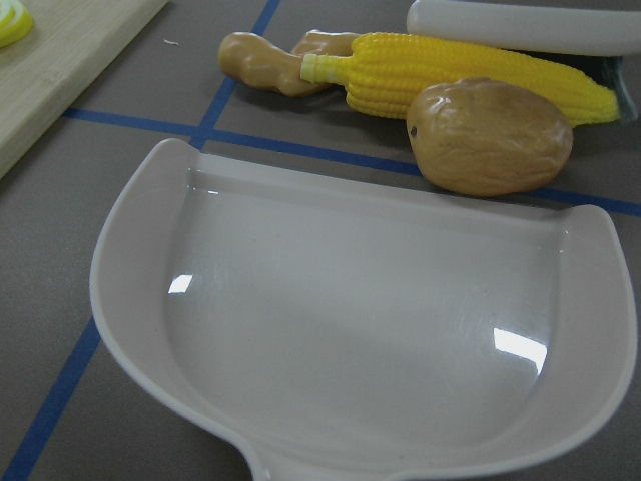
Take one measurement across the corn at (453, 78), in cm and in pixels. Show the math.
Actual size ≈ 18.3 cm
Endpoints: (300, 71), (600, 85)
Apparent size = sqrt((600 - 300)^2 + (85 - 71)^2) = 300 px
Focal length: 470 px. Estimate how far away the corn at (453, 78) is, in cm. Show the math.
Distance from the camera = focal length * actual size / apparent size = 470 * 18.3 / 300 = 28.7 cm
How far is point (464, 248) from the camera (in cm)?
25.1
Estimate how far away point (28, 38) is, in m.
0.33
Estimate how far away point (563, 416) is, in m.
0.19
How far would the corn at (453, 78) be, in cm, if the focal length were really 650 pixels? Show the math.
Distance from the camera = focal length * actual size / apparent size = 650 * 18.3 / 300 = 39.6 cm
